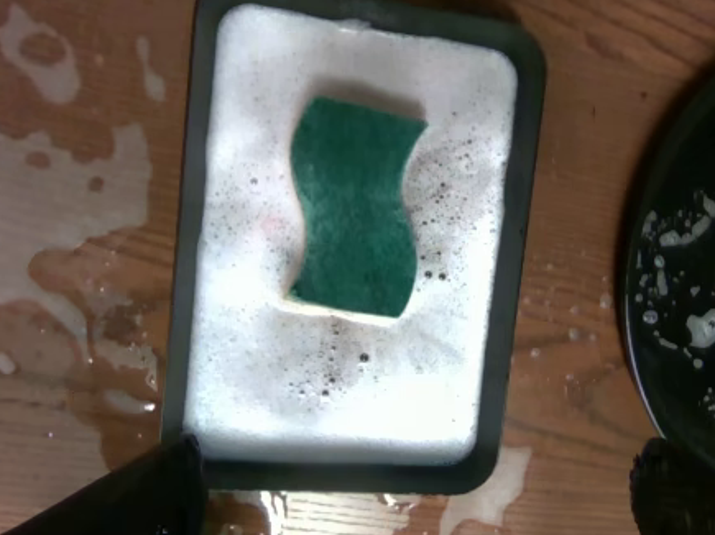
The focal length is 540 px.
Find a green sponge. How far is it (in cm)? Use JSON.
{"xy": [359, 202], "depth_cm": 29.2}
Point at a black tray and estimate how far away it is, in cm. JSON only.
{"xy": [712, 261], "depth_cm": 36.6}
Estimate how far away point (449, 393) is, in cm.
33.2
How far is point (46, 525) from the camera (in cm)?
6.2
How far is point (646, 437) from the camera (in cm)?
37.6
